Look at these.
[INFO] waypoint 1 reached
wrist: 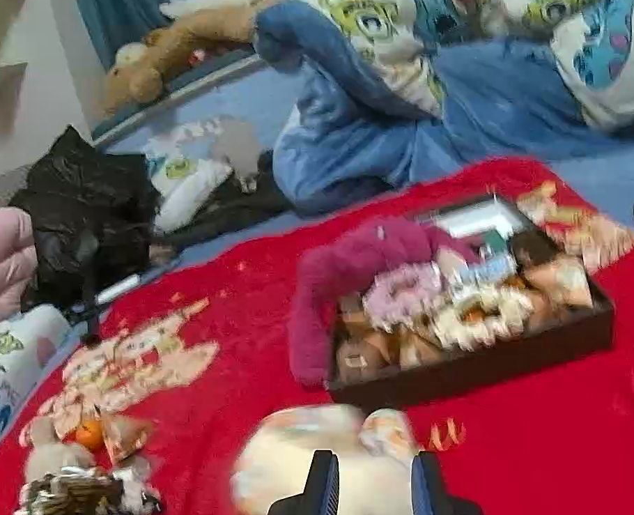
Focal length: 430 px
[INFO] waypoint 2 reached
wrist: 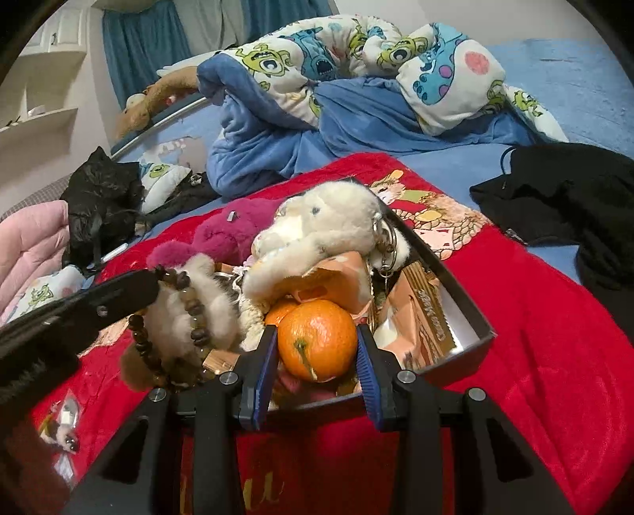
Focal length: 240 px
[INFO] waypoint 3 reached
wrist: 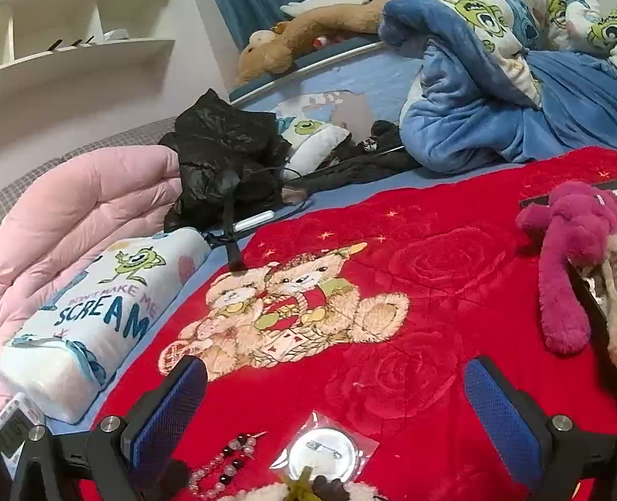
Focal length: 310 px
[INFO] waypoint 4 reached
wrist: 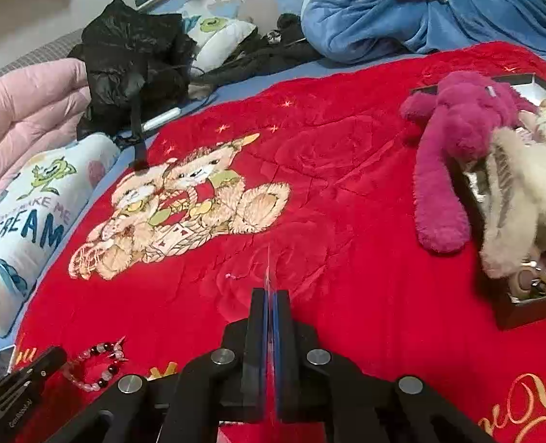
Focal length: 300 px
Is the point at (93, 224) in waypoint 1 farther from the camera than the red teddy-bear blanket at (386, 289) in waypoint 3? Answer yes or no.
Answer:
yes
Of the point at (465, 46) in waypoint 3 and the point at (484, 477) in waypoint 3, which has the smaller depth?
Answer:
the point at (484, 477) in waypoint 3
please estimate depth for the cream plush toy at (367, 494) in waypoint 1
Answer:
14.6 cm
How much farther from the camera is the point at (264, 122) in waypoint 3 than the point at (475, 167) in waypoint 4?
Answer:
101.8 cm
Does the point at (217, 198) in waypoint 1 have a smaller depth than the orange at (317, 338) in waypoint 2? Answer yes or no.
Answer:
no
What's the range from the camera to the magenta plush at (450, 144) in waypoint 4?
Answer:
18.4 cm
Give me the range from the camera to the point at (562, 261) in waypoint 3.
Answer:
19.2 cm
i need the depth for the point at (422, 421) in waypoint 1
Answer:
26.3 cm
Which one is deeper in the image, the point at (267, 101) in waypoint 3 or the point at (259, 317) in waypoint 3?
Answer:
the point at (267, 101) in waypoint 3
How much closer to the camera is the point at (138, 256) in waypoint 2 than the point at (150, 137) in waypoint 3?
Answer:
77.4 cm
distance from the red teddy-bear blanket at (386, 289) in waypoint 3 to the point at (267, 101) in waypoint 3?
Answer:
122.6 cm
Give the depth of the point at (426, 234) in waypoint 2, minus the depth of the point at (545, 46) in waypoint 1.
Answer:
-58.3 cm
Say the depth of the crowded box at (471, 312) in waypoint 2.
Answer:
11.4 cm
